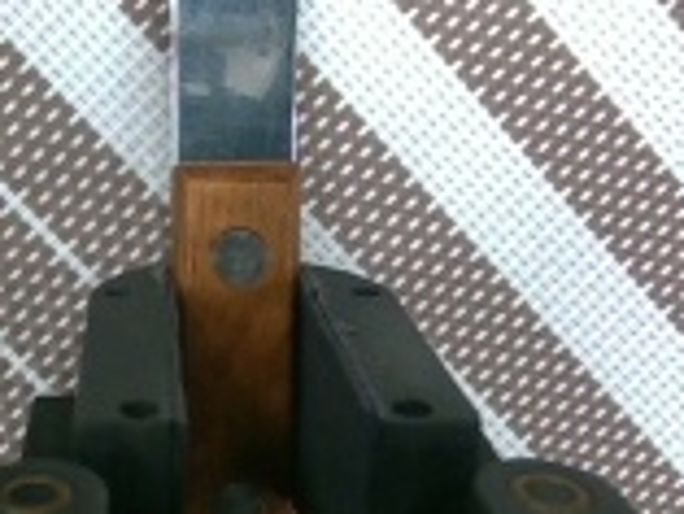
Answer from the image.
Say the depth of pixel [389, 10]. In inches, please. 4.6in
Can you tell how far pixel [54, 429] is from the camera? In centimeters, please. 8.3cm
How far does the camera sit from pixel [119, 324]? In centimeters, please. 8.4cm
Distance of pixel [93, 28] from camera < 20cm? yes
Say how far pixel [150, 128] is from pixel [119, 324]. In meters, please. 0.035m
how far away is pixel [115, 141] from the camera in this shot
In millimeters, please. 111mm
